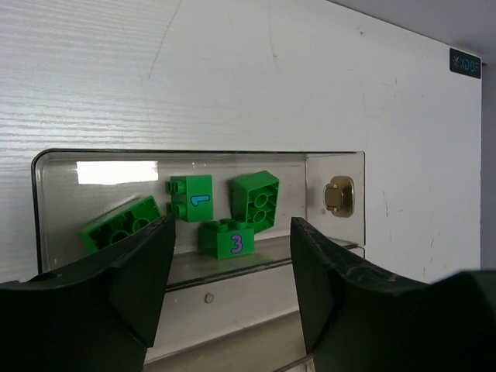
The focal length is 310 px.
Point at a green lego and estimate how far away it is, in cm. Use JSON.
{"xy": [122, 221], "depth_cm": 19.1}
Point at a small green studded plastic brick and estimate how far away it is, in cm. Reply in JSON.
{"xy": [226, 238], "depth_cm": 22.1}
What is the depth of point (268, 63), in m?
0.273
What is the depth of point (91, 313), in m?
0.068
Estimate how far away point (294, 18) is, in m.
0.287
